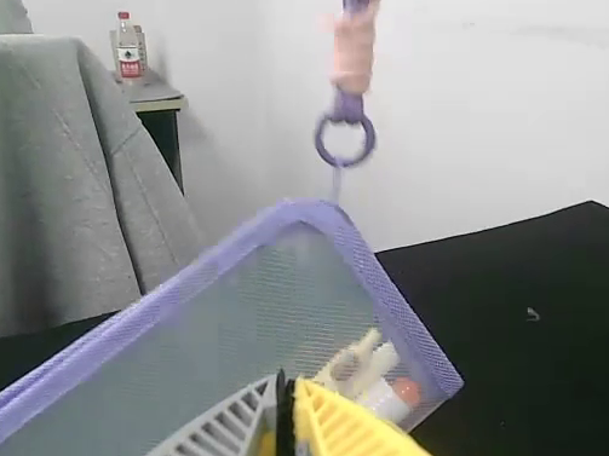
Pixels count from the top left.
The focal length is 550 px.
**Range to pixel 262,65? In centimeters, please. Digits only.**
181.6

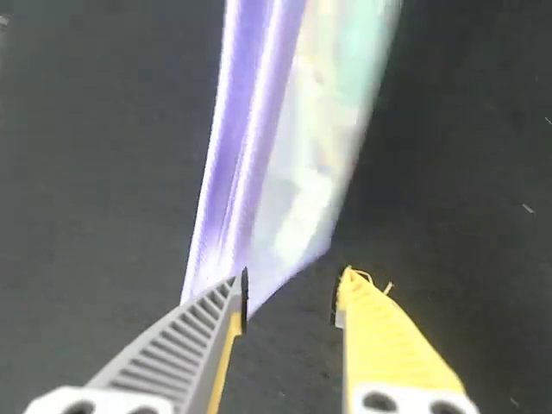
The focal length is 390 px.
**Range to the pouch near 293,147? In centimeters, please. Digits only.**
23.6

